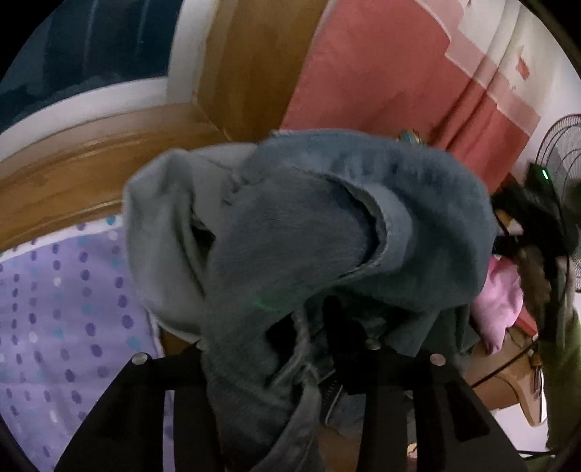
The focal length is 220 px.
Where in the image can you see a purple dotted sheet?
(54, 308)

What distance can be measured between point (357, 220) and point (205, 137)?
0.243 meters

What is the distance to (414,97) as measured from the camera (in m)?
0.267

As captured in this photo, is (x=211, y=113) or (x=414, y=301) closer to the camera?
(x=414, y=301)

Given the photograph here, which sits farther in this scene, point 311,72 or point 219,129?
point 219,129

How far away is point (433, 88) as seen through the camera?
25.6 centimetres

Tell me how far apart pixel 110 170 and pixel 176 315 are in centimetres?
16.6

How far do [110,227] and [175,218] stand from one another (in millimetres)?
131

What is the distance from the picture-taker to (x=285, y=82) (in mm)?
194

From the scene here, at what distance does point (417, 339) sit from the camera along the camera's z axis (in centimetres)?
9.9

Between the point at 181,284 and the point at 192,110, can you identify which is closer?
the point at 181,284

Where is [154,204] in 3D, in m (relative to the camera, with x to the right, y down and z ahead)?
(-0.103, -0.031, 0.148)

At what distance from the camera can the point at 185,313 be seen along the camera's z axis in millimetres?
135

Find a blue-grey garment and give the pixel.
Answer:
[308, 225]

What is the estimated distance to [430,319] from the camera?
0.100 meters

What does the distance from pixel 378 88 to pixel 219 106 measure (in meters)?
0.215

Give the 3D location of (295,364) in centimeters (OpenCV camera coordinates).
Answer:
(0.2, 4.8, 8.0)

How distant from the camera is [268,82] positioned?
0.652ft

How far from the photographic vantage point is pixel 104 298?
0.512ft

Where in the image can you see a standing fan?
(566,163)
